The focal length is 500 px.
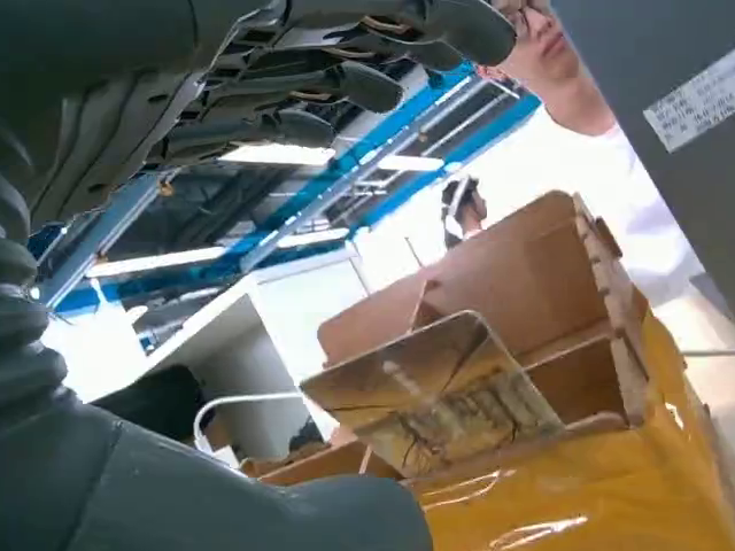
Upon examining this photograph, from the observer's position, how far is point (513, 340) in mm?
278

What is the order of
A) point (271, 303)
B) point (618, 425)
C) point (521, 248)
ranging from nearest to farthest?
point (618, 425)
point (521, 248)
point (271, 303)

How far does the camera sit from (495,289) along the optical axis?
0.284m

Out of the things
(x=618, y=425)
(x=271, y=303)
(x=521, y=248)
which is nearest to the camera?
(x=618, y=425)

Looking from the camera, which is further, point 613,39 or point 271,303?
point 271,303

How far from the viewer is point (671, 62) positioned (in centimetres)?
29.5

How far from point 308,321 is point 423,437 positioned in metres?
0.478

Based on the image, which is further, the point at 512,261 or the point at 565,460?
the point at 512,261

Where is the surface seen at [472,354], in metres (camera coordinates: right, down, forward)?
(0.027, 0.020, 0.124)

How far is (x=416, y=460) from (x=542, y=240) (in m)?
0.163

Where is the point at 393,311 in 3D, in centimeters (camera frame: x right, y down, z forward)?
(1.8, 2.4, 32.8)

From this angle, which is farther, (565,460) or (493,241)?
(493,241)

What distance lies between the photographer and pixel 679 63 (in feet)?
0.961

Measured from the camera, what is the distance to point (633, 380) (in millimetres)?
133

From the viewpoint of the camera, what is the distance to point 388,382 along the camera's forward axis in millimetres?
135

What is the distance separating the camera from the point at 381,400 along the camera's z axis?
0.461ft

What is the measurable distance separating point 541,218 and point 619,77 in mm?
120

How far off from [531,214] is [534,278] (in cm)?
3.6

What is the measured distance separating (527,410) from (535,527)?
3.6 centimetres

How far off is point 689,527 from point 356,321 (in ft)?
0.804

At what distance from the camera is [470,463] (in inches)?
5.85

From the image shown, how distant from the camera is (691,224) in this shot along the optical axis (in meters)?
0.309

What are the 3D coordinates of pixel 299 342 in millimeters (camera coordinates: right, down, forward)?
(-81, 81, 597)
